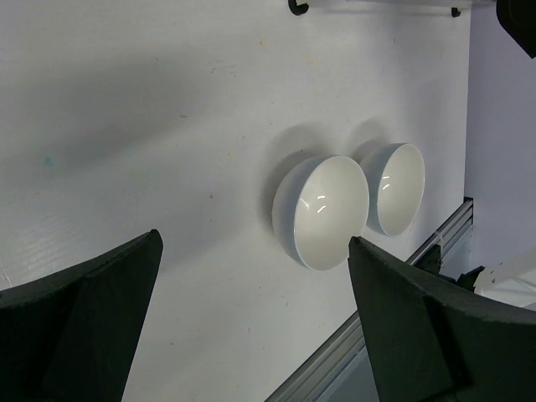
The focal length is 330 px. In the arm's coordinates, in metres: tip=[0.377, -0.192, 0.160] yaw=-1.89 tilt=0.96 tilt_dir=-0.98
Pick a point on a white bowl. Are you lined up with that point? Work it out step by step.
White bowl: at (321, 201)
Spot straight below the gripper: (139, 200)
Offset right in the picture ≈ 0.199 m
Offset up in the picture ≈ -0.019 m
Picture right, in the arm's axes = (cos(yaw), sin(yaw)) = (cos(-1.89), sin(-1.89)) = (-0.314, -0.949)
Picture up, in the arm's axes = (-sin(yaw), cos(yaw)) = (0.949, -0.314)
Move = offset right × picture right + offset up × picture up = 0.199 × (-0.314, -0.949) + (-0.019) × (0.949, -0.314) = (-0.081, -0.183) m
Goal = tip + move = (0.377, -0.192) + (-0.081, -0.183) = (0.296, -0.375) m
Length of the move = √((-0.081)² + (-0.183)²) = 0.200 m
Lined up (within 0.02 m)? 0.200 ≥ 0.02, so no
